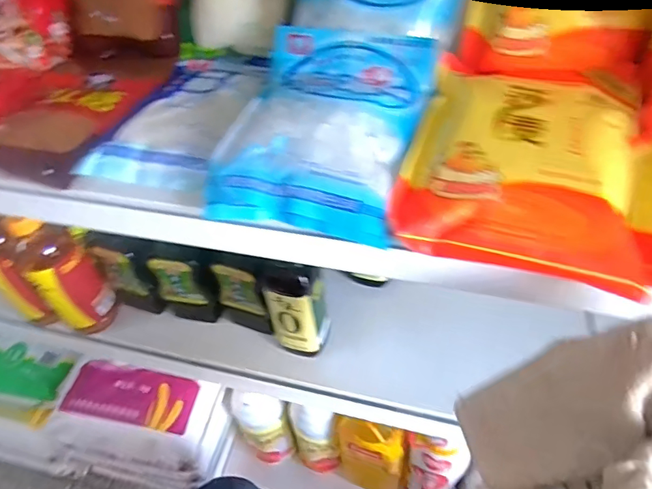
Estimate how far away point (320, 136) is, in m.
0.383
